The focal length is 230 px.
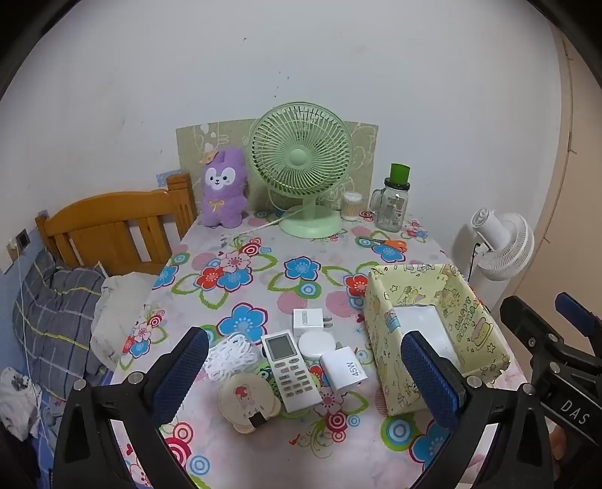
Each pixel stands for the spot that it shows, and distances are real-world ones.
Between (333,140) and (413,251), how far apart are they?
1.089ft

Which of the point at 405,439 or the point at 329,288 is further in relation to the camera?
the point at 329,288

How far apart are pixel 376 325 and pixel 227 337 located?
0.222m

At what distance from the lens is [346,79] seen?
1.566 ft

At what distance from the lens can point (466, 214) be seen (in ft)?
2.482

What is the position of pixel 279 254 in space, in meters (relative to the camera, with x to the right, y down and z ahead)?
(-0.054, -0.018, 0.514)

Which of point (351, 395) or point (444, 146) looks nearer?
point (351, 395)

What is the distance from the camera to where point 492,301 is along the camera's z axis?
113.4 centimetres

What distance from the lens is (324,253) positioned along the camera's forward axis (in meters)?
0.522

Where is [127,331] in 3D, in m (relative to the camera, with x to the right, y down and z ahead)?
(-0.390, 0.152, 0.388)

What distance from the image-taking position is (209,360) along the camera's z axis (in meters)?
0.284

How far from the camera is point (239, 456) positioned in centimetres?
19.2

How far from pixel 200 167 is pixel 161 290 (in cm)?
39.5

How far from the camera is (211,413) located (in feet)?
0.766

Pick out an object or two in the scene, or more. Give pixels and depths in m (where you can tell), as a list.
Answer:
- remote [290, 371]: 0.268 m
- desk [233, 448]: 0.200 m
- round white puck [318, 344]: 0.314 m
- green fan [301, 169]: 0.433 m
- tangled white cable [228, 357]
- small white plug [309, 320]: 0.340 m

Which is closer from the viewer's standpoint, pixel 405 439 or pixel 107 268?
pixel 405 439

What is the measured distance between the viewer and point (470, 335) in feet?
0.865

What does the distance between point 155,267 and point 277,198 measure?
534 mm
